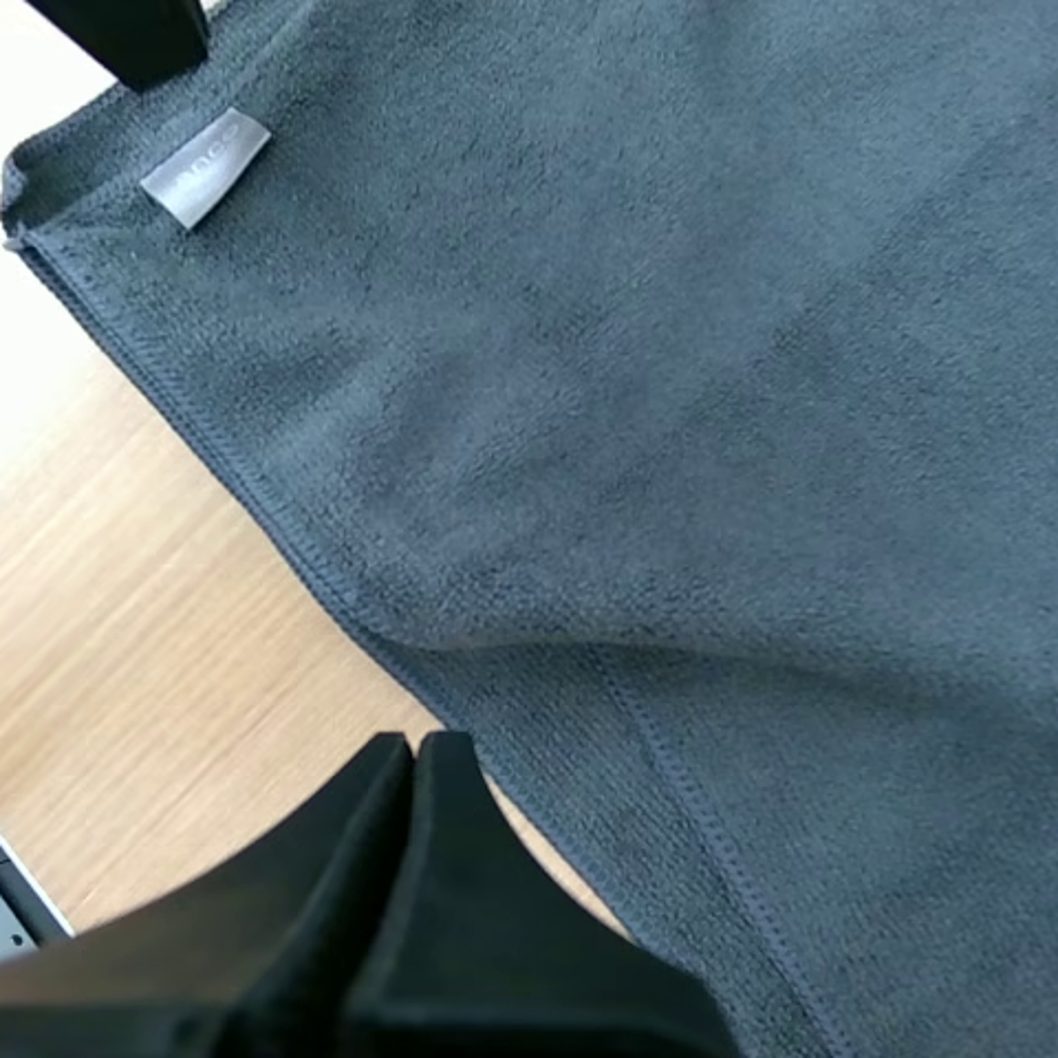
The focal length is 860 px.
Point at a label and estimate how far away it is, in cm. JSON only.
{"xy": [203, 170], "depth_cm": 22.2}
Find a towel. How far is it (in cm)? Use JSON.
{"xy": [796, 329], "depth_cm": 20.5}
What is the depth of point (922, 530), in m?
0.195
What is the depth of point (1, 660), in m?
0.214
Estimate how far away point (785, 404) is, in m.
0.203
